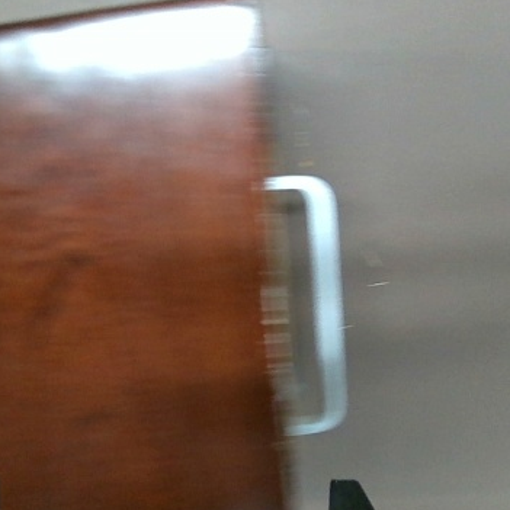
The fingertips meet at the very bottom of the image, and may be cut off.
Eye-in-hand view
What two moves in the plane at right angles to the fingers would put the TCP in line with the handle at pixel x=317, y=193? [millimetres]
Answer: right: 108, up: 107
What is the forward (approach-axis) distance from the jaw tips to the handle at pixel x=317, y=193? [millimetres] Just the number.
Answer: 322
